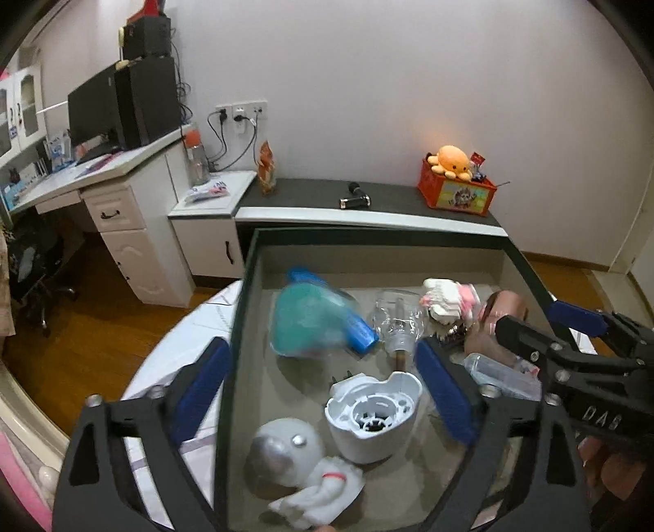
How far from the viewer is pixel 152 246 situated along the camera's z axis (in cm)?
79.7

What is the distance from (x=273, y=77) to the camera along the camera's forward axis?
2.693 ft

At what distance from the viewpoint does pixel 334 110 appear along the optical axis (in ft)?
3.031

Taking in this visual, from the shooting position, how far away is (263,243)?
0.222 metres

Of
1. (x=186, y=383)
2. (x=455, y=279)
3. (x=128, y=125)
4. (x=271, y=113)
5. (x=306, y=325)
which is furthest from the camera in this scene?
(x=271, y=113)

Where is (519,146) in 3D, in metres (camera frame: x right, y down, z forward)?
(1.052, -0.650, 0.901)

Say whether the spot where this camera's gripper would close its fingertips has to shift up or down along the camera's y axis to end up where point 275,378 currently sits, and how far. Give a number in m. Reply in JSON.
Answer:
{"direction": "down", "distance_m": 0.047}

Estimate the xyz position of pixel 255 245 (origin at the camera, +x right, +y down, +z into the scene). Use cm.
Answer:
(-5.5, -2.0, 20.8)

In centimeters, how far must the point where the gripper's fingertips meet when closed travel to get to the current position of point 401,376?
5.3

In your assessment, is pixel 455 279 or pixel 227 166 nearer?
pixel 455 279

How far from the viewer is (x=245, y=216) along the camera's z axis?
2.946ft

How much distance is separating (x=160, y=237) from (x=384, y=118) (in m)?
1.056

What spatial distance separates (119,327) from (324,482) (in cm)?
133.8

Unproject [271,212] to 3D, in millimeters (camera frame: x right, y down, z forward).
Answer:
(-186, -215, 919)

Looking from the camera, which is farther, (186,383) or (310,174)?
(310,174)

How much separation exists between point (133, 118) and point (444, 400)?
111.5 cm

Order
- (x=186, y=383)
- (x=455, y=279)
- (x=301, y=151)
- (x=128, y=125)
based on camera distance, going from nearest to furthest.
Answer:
(x=186, y=383) < (x=455, y=279) < (x=128, y=125) < (x=301, y=151)

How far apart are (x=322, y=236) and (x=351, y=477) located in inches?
7.40

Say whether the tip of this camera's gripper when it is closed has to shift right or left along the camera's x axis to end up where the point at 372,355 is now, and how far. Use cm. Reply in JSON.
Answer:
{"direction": "right", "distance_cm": 4.1}

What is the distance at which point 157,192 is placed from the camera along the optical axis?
30.81 inches

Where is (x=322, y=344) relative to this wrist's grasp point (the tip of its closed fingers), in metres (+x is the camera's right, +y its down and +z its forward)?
(0.001, 0.013, 0.025)

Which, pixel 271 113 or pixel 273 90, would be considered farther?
pixel 271 113

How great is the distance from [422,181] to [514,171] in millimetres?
602

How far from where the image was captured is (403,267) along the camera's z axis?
0.808 ft

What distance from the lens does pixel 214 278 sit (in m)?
1.118

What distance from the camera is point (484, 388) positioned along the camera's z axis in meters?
0.065

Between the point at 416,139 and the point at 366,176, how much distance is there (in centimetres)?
30.6
